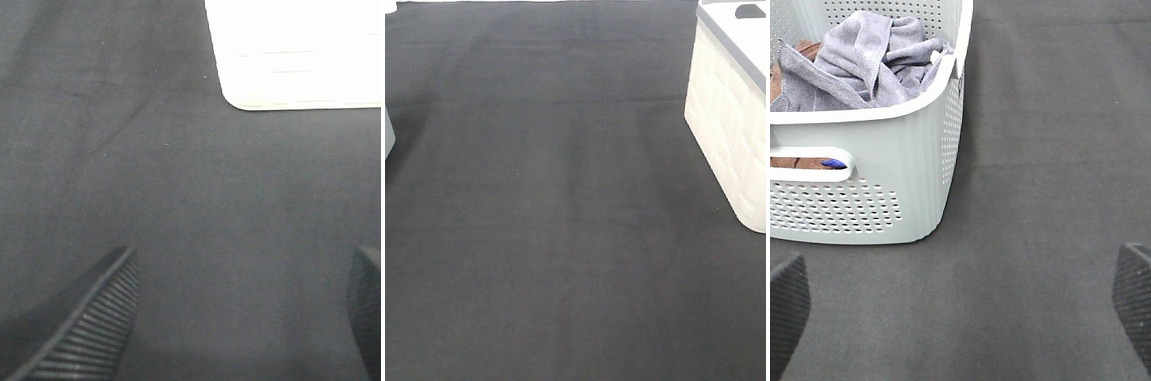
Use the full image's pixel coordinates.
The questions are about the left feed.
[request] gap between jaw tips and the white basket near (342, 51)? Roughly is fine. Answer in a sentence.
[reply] The white basket near (342, 51) sits 0.28 meters from the gripper's fingertips.
